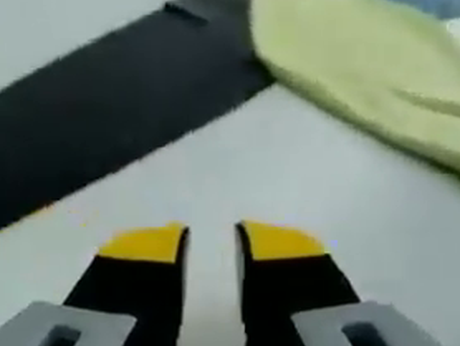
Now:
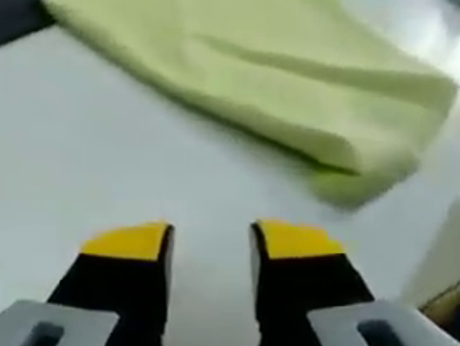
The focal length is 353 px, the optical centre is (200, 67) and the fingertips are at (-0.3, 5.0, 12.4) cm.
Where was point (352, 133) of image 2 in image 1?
out of view
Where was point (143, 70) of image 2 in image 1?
[357, 119]
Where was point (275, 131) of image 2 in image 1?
[453, 161]
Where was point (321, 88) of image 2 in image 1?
out of view
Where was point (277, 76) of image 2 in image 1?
[441, 117]
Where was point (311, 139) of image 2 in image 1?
out of view
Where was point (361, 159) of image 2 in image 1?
out of view
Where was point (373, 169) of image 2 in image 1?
out of view
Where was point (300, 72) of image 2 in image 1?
[452, 112]
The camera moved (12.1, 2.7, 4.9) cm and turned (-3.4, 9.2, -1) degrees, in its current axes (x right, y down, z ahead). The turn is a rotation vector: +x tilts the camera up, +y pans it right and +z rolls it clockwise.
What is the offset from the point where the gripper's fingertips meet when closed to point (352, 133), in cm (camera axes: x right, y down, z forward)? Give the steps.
In image 1: out of view, so can't triangulate
Depth ≈ 22.4 cm
Right of the camera ≈ 10.5 cm
Down from the camera ≈ 4.6 cm
From the fingertips = (right, down, depth) − fingertips = (10.5, 4.6, 22.4) − (-0.3, 5.0, 12.4) = (10.8, -0.4, 10.0) cm
Is that point where the fingertips would close? no
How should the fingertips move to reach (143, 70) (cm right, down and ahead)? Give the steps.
In image 1: (357, 119)
Lens distortion: too large to triangulate
Depth ≈ 22.6 cm
Right of the camera = (x − centre x) × depth / focal length = (143 − 200) × 22.6 / 353 = -3.6 cm
Down from the camera = (y − centre y) × depth / focal length = (70 − 67) × 22.6 / 353 = 0.2 cm
From the fingertips = (right, down, depth) − fingertips = (-3.6, 0.2, 22.6) − (-0.3, 5.0, 12.4) = (-3.3, -4.8, 10.2) cm
Is that point where the fingertips would close? no
